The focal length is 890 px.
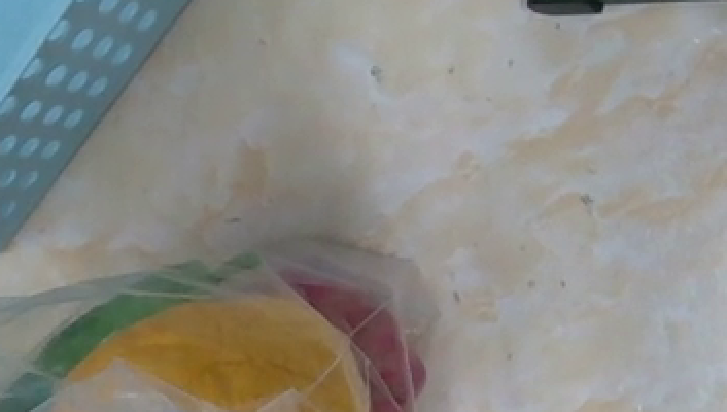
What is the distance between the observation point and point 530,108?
318 millimetres

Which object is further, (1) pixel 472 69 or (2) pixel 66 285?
(2) pixel 66 285

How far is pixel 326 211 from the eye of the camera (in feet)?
1.080

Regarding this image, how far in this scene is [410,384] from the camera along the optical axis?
0.317m

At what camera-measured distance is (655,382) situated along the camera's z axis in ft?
1.005

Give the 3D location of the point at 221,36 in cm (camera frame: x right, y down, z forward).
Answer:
(-5.4, -6.3, 33.9)

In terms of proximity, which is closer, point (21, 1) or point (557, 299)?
point (557, 299)

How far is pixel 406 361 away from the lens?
31.9 cm

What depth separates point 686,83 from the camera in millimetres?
309

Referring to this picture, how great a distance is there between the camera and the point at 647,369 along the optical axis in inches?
12.07

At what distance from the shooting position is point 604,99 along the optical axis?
0.313 meters

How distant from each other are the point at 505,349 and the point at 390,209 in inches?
2.48

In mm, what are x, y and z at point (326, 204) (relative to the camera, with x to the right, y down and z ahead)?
(-14, 0, 329)

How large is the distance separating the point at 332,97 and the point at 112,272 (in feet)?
0.360

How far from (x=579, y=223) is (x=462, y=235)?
38 millimetres

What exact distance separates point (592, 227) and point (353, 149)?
3.35 inches
